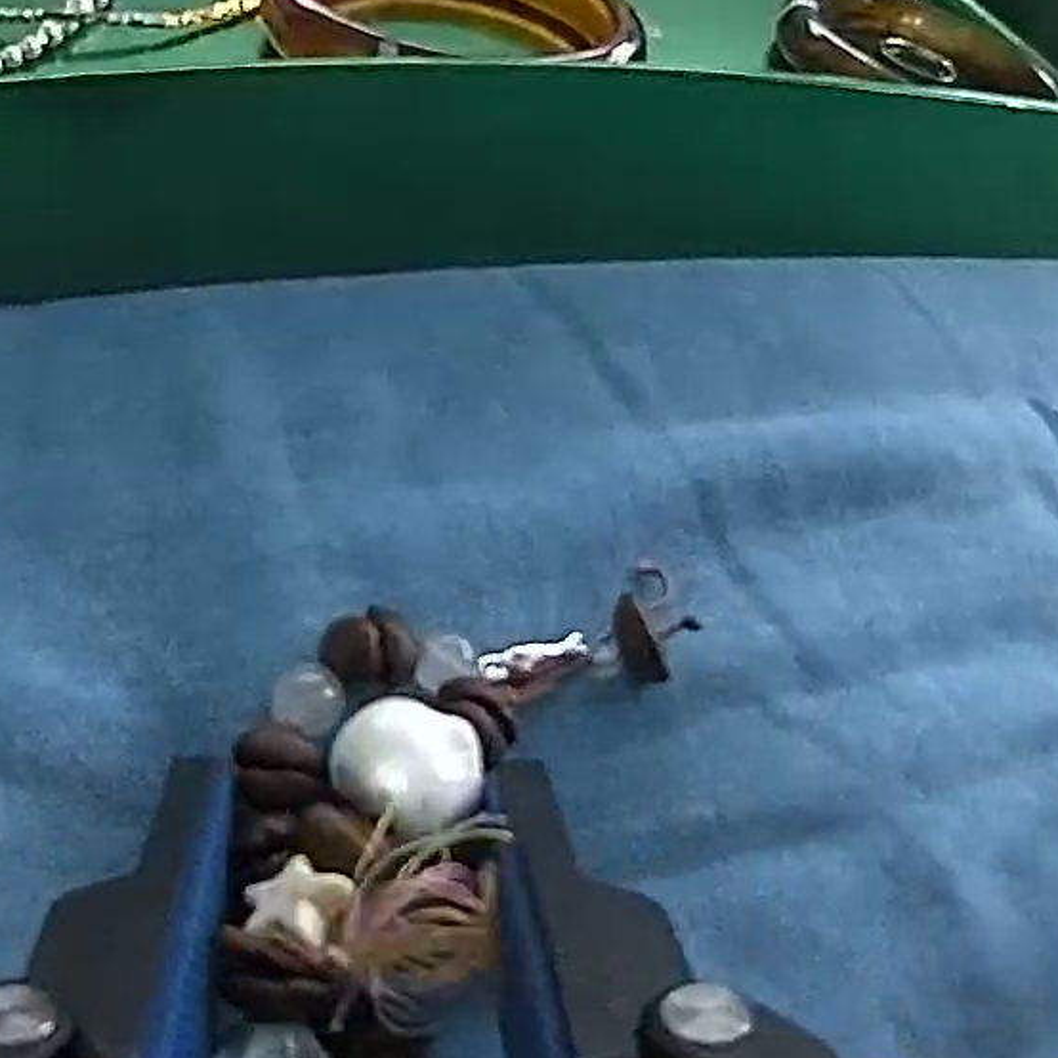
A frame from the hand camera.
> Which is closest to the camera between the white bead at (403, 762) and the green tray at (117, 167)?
The white bead.
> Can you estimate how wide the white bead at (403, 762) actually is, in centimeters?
1.5 cm.
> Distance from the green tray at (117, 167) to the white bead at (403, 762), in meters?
0.089 m.
